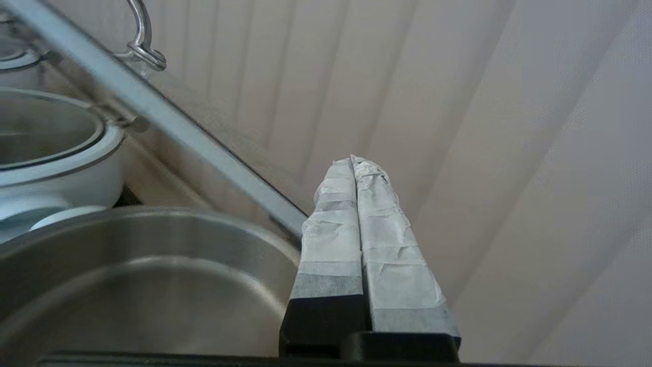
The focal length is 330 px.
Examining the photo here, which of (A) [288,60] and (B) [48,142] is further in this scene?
(B) [48,142]

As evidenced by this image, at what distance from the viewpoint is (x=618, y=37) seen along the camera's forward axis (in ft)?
0.678

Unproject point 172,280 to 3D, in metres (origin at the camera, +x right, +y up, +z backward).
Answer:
(-0.191, -0.118, -0.399)

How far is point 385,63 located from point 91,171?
0.426m

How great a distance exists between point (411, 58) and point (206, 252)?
33.2cm

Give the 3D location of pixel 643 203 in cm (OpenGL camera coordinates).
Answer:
(21.3, -1.2, -21.6)

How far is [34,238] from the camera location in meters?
0.317

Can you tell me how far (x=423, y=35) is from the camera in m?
0.283

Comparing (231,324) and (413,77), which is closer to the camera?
(413,77)

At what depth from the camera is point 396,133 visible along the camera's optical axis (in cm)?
32.3

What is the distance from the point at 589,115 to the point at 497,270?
0.473ft

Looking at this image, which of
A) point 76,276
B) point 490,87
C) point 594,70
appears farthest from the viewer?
point 76,276

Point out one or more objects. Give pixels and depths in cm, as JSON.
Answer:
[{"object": "pot", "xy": [128, 264], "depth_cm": 39.2}]

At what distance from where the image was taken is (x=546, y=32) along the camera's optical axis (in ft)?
0.750

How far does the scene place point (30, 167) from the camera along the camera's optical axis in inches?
15.63

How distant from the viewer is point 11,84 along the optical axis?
676 millimetres

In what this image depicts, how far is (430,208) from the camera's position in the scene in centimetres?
31.8
